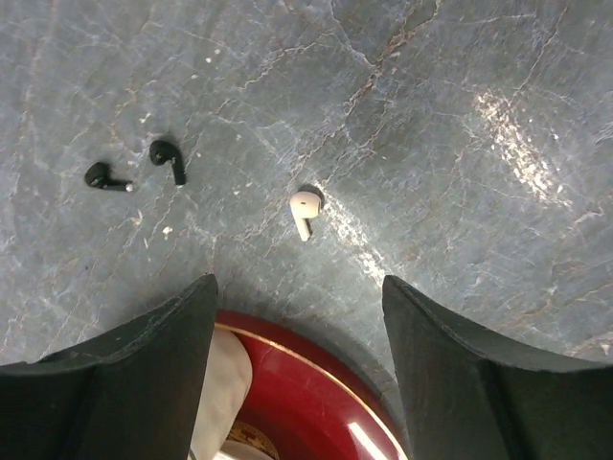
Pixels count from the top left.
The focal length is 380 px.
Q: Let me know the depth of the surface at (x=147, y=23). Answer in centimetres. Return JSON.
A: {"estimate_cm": 21.1}
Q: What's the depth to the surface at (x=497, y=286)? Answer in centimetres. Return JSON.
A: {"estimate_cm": 21.1}
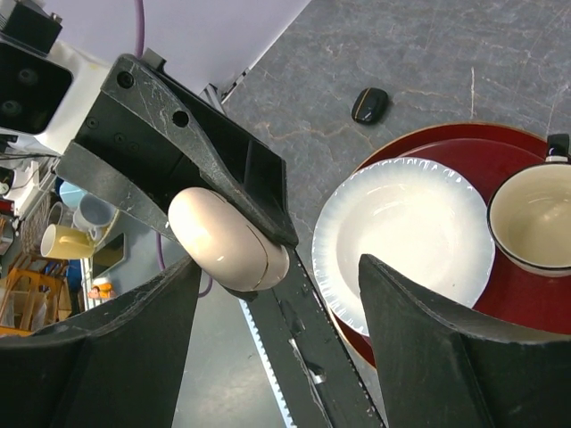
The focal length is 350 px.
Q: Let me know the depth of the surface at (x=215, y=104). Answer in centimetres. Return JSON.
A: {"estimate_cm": 74.1}
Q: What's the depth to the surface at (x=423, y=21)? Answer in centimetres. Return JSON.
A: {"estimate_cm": 48.6}
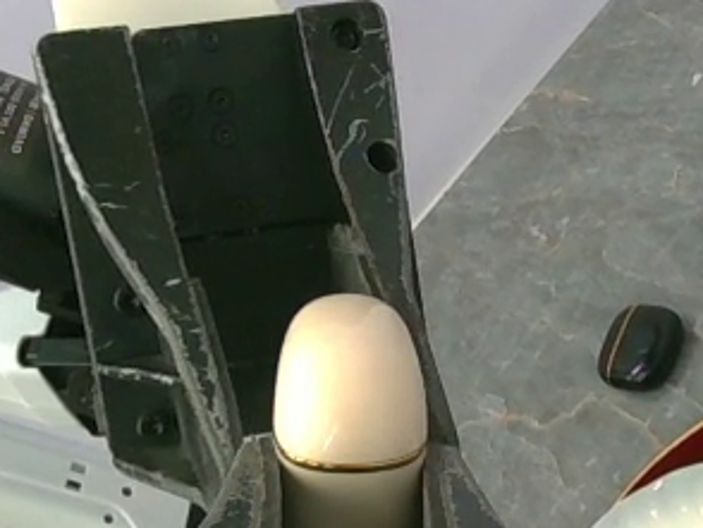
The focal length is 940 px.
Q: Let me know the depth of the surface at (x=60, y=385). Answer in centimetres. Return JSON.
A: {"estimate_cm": 35.7}
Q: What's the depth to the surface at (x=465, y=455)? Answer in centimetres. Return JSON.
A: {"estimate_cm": 61.3}
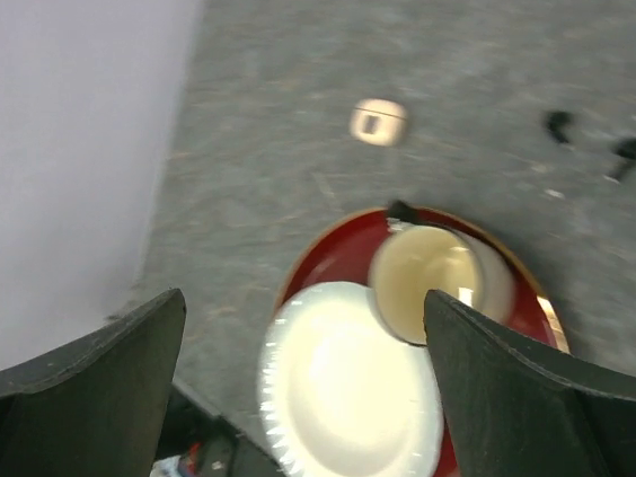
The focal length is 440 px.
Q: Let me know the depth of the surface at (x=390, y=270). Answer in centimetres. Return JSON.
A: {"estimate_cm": 35.1}
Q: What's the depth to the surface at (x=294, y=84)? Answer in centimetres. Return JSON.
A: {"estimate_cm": 55.5}
